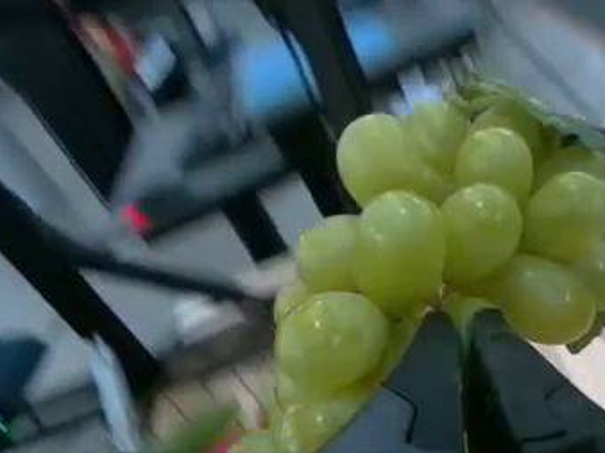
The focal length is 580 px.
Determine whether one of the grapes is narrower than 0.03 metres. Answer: Yes.
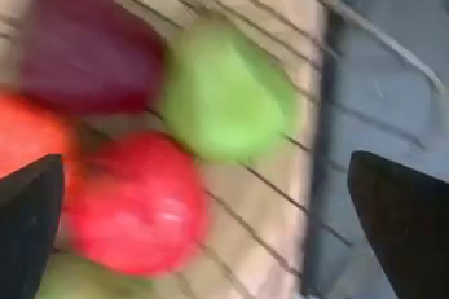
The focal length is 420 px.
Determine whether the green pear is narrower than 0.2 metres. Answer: Yes.
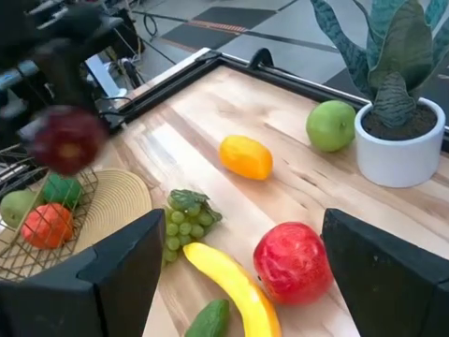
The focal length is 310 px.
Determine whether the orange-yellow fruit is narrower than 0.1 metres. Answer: Yes.
